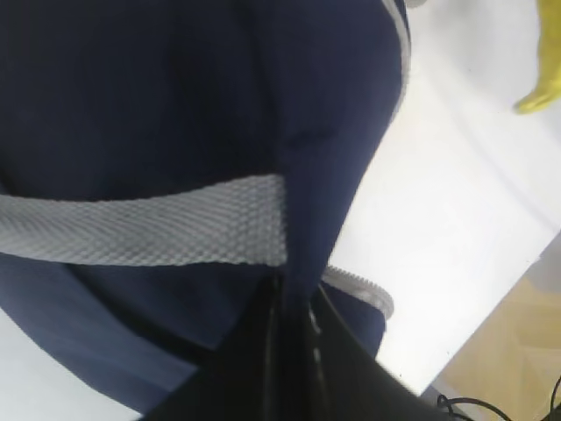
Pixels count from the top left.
Measured from the camera, point (536,149) is 40.6 centimeters away.
Between point (322,314) and point (536,149), the distance is 39.3 centimeters.
The distance from the camera to point (15,346) is 24.1 centimeters.
The distance between the lens and point (493,110) is 39.0 centimeters.
Seen from the camera, point (515,346) lies at a depth of 123.4 centimeters.
The camera is separated from point (418,133) by 35.8 centimeters.
Between point (322,314) and point (456,159), the object deeper in the scene is point (456,159).
